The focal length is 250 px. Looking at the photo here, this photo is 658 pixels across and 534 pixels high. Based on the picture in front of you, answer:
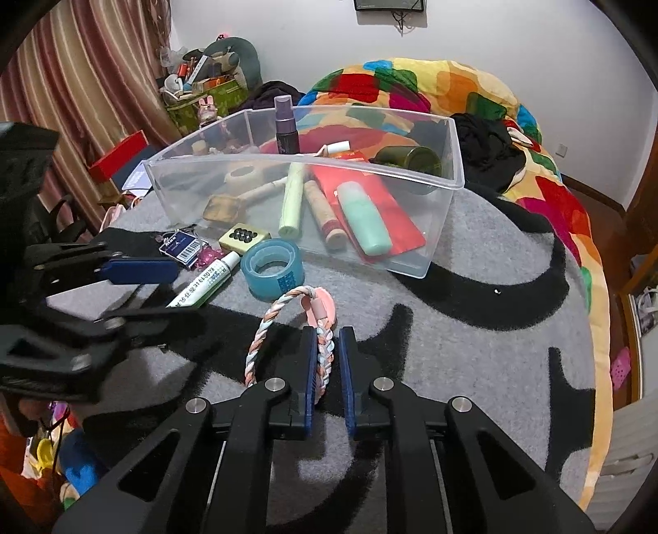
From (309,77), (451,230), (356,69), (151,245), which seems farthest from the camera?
(309,77)

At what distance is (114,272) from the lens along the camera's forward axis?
124mm

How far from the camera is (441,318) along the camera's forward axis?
0.451 feet

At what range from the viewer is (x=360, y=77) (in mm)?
615

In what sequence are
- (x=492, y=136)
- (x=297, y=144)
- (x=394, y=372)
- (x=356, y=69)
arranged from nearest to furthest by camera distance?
(x=394, y=372), (x=297, y=144), (x=492, y=136), (x=356, y=69)

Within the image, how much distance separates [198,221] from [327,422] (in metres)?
0.203

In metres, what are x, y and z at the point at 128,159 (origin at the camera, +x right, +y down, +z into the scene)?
(-0.846, -0.489, 0.775)

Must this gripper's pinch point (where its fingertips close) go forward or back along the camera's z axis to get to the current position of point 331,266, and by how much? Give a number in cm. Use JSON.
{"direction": "forward", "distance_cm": 4.1}

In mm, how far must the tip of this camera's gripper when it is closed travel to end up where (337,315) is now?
20

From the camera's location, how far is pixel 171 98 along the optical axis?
50.63 inches

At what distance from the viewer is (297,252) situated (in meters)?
0.158

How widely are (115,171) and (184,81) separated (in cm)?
114.3

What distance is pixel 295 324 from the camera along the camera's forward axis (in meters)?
0.142

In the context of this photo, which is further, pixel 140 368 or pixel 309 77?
pixel 309 77

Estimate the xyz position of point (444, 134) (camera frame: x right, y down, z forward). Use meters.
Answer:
(0.120, -0.137, 0.205)

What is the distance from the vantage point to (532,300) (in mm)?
133

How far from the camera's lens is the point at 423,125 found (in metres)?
0.208

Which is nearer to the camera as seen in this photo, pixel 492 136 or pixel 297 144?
pixel 297 144

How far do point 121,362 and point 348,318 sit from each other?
0.156m

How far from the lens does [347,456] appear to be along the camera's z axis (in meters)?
0.092

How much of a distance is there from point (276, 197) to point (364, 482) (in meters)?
0.164

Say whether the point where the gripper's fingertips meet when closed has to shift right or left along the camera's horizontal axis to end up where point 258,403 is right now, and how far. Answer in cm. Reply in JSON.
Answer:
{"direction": "left", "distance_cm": 2.0}

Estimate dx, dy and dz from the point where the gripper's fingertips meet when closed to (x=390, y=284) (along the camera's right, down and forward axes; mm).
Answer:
(41, -29, 27)

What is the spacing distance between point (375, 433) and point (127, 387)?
152mm

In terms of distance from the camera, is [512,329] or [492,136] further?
[492,136]

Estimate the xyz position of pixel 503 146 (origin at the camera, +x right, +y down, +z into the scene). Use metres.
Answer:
(0.449, -0.317, 0.457)

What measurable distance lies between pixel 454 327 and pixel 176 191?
0.241 metres
